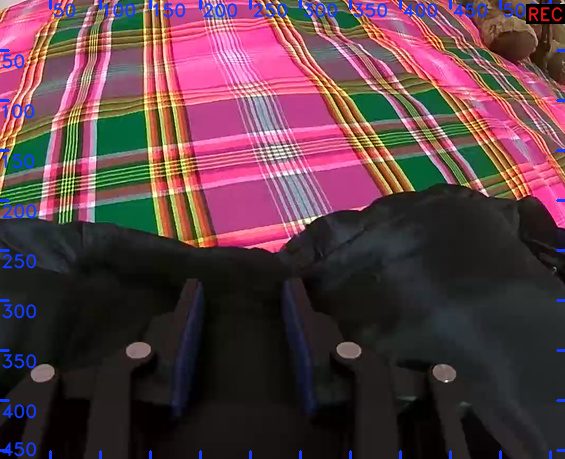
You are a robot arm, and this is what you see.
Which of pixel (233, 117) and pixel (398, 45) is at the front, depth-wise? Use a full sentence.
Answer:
Between pixel (233, 117) and pixel (398, 45), the one closer to the camera is pixel (233, 117).
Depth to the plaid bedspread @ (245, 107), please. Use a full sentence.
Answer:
The plaid bedspread @ (245, 107) sits 228 millimetres from the camera.
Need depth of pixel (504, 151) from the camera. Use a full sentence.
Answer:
The camera depth at pixel (504, 151) is 255 millimetres.
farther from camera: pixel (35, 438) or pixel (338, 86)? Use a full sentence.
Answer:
Between pixel (35, 438) and pixel (338, 86), the object deeper in the scene is pixel (338, 86).
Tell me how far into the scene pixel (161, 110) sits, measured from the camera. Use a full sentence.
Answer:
From the viewpoint of this photo, pixel (161, 110) is 213 millimetres away.
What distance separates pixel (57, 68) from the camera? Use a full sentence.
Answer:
In this image, the depth of pixel (57, 68) is roughly 231 millimetres.
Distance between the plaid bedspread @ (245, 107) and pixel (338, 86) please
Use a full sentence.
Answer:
The straight-line distance between the plaid bedspread @ (245, 107) and pixel (338, 86) is 94 millimetres.
